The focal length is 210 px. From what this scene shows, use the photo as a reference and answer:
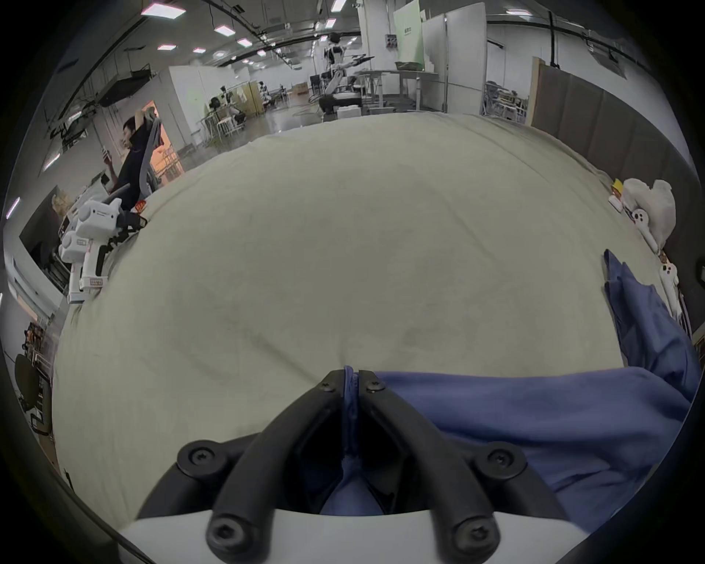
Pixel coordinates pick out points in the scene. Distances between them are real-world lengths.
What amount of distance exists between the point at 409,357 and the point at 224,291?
0.18 m

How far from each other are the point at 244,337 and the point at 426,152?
0.39 m

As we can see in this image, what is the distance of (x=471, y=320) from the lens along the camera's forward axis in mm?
139

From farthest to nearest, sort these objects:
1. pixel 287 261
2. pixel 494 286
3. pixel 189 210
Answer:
1. pixel 189 210
2. pixel 287 261
3. pixel 494 286

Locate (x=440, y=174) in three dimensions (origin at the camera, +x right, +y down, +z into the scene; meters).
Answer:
(0.129, -0.159, 0.263)

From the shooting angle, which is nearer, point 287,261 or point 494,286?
point 494,286

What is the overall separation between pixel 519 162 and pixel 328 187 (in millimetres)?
408

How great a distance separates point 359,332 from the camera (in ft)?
0.47

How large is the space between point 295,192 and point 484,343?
28.4cm

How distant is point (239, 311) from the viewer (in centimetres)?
16.5

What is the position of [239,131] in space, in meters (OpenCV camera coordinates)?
(-2.521, -3.359, 3.370)

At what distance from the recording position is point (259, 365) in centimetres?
13.6

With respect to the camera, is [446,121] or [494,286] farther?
[446,121]

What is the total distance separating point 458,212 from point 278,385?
0.804ft

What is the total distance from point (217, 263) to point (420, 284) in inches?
8.45

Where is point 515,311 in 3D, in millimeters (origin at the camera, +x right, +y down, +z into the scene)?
(133, 24, 136)

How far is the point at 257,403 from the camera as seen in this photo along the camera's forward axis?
120 mm

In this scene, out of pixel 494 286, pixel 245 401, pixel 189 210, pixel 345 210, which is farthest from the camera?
pixel 189 210

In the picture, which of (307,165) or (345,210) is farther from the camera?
(307,165)

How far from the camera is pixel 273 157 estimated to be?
0.39 metres

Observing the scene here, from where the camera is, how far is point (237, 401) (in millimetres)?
120

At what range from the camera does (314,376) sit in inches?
5.09

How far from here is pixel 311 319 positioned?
15.5 centimetres
